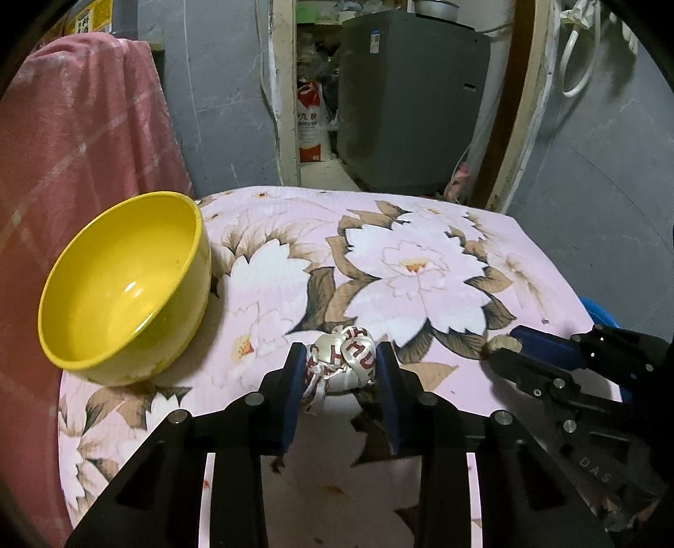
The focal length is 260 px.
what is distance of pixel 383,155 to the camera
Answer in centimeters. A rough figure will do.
about 92 centimeters
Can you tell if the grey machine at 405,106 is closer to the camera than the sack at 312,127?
yes
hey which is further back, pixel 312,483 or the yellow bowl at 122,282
the yellow bowl at 122,282
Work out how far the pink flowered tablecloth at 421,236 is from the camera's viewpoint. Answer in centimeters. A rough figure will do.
about 18 centimeters
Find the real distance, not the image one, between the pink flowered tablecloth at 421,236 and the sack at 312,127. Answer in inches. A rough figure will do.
about 52 inches
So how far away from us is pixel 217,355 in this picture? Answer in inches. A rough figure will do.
about 6 inches
